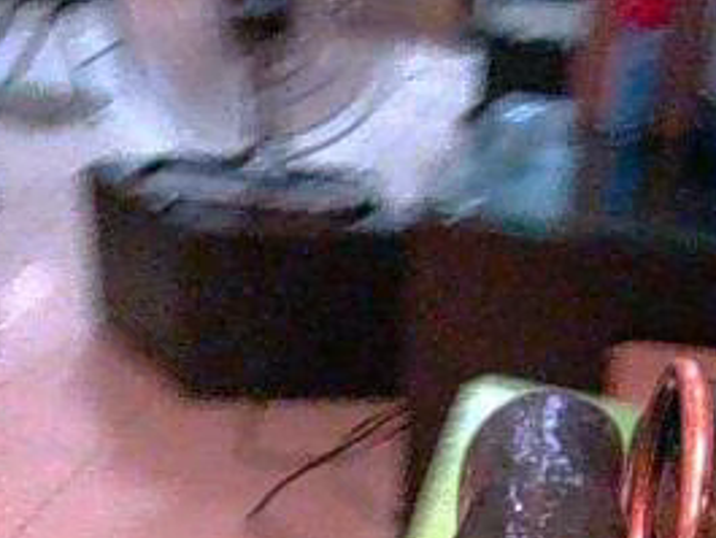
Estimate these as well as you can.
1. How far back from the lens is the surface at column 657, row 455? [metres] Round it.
0.08 metres
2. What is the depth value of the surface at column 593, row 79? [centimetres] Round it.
126 centimetres
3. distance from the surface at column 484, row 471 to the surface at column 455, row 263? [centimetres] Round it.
90 centimetres
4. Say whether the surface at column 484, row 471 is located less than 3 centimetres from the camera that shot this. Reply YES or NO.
NO
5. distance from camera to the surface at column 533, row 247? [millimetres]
951 millimetres
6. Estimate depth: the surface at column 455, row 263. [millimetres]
978 millimetres
